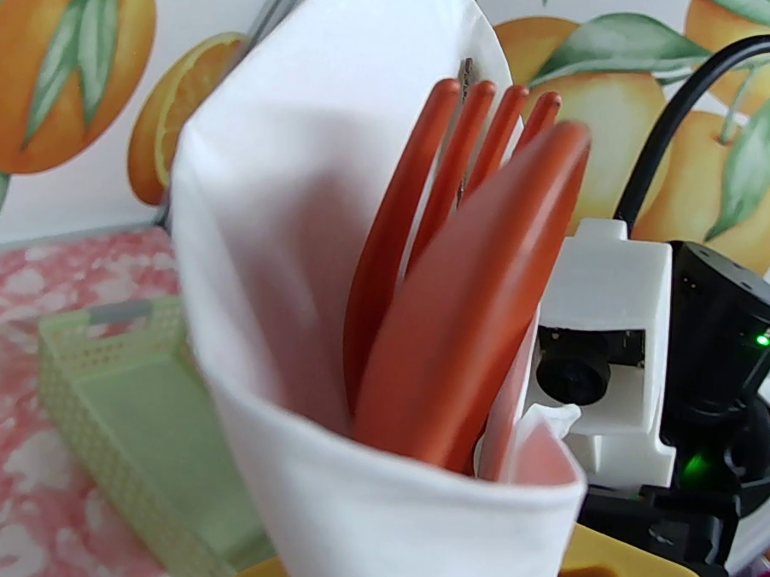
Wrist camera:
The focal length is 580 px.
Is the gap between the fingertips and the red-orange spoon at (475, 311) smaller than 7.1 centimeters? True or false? True
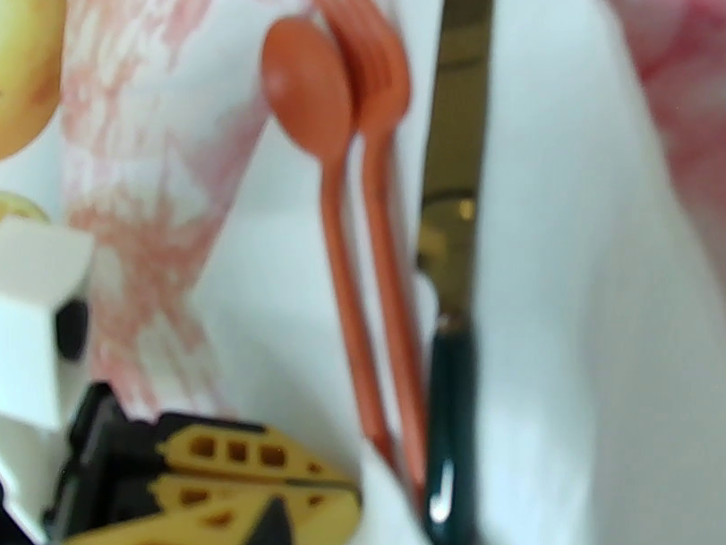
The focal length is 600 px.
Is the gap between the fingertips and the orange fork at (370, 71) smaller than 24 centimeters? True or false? True
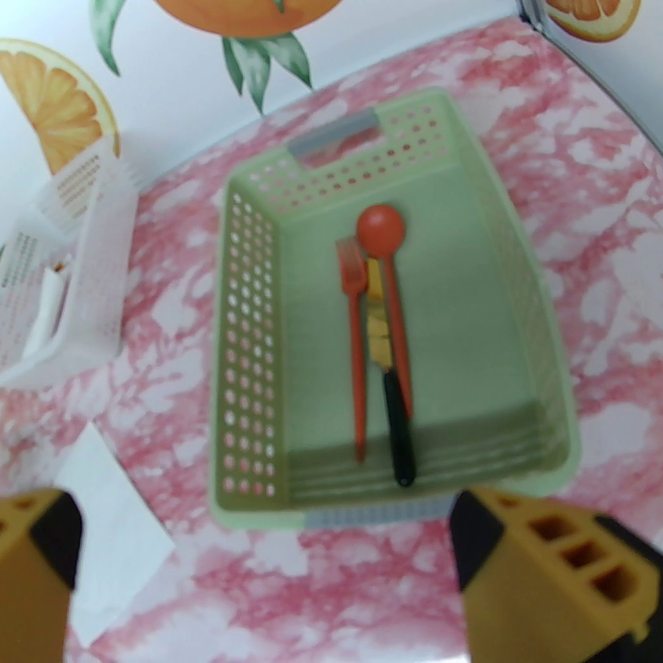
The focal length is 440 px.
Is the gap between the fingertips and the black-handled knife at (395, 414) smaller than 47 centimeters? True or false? True
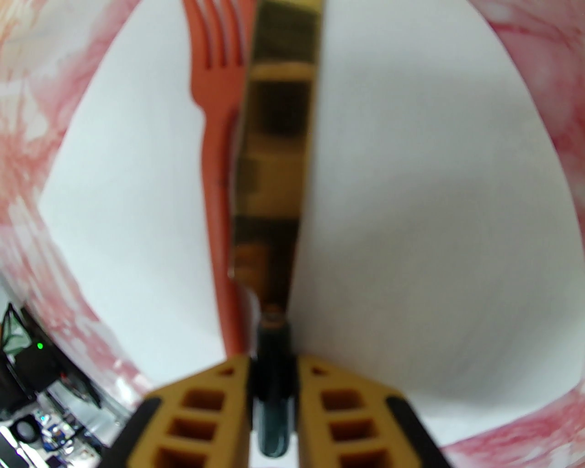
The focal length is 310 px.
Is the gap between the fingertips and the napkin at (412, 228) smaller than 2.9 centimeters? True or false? False
